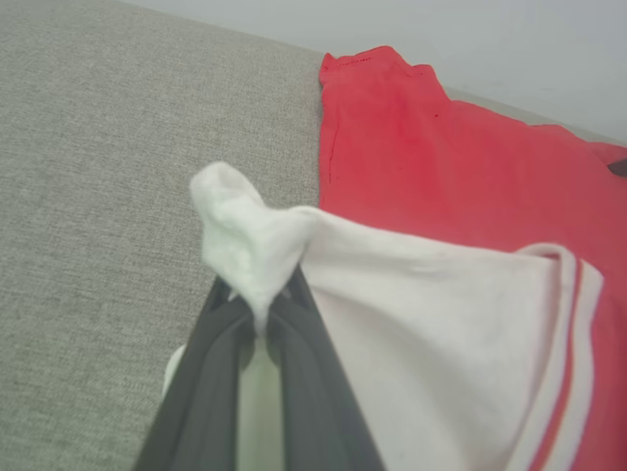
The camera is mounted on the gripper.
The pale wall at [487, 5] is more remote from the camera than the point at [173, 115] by 27.9 cm.
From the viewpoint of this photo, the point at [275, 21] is 50.9 cm away.
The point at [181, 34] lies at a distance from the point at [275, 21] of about 23.4 cm.
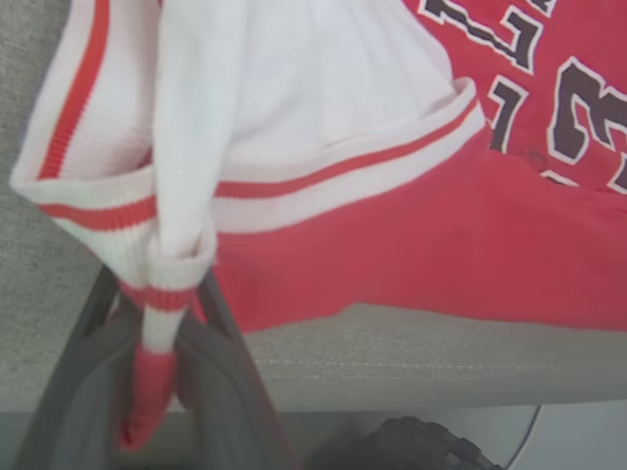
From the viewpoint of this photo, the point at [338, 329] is 20.8 cm away.
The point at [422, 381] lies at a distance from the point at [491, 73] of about 13.3 cm.
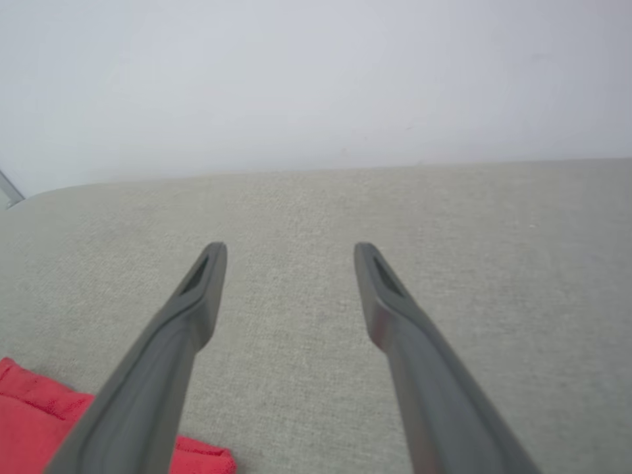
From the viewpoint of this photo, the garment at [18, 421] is 18.9 cm away.
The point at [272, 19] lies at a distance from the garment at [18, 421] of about 54.0 cm.
